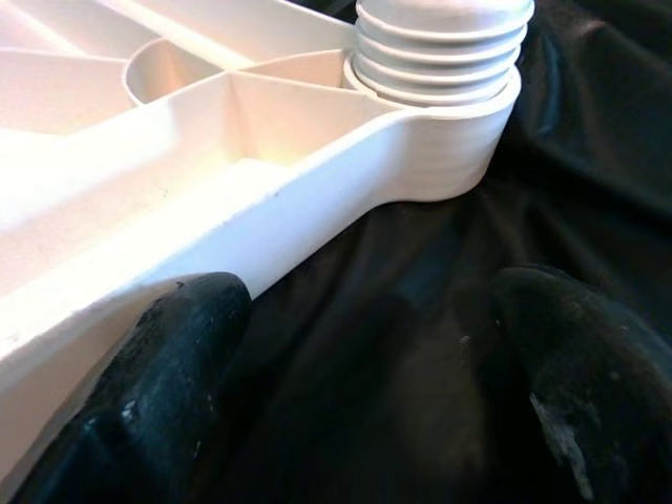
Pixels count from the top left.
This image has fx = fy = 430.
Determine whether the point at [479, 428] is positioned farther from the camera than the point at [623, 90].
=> no
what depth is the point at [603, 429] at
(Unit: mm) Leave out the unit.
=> 63
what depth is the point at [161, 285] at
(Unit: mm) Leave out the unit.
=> 82
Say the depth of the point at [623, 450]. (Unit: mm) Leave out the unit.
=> 60
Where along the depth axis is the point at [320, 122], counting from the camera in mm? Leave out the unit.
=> 145
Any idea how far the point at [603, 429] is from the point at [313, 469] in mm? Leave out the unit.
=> 58
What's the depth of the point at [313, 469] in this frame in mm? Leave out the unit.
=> 93
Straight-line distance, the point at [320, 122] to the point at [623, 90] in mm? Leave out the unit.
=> 121
